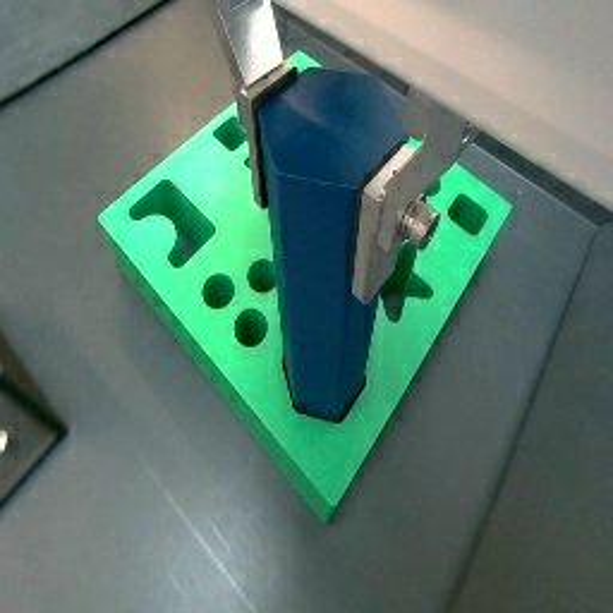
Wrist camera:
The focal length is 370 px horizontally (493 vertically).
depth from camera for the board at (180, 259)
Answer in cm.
around 28.8 centimetres
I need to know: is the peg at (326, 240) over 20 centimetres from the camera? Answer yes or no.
no
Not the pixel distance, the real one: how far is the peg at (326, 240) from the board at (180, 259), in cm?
around 18.9 centimetres
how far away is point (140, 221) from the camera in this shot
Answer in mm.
around 275 millimetres
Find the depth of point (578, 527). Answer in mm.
around 206 millimetres
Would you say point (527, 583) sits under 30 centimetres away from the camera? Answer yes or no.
yes
